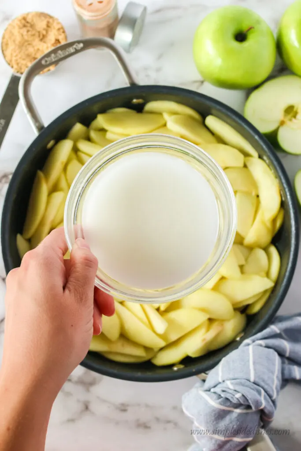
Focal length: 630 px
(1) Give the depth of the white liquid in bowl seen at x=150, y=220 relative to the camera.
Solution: 52.8 centimetres
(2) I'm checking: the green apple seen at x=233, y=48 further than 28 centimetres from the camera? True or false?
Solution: true
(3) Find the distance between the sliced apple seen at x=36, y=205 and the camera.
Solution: 59.4 centimetres
